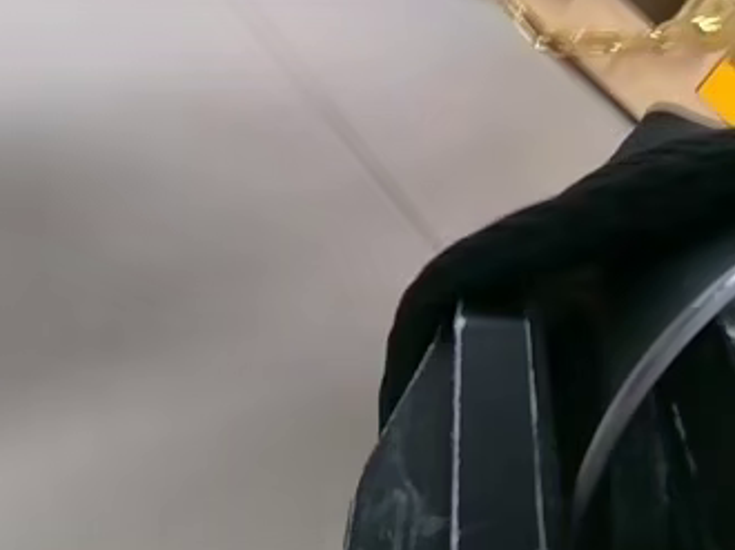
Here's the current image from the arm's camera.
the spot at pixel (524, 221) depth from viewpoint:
7.6cm
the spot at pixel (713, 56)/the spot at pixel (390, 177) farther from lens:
The spot at pixel (713, 56)
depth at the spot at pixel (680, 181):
6.8cm
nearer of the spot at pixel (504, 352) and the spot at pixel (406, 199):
The spot at pixel (504, 352)
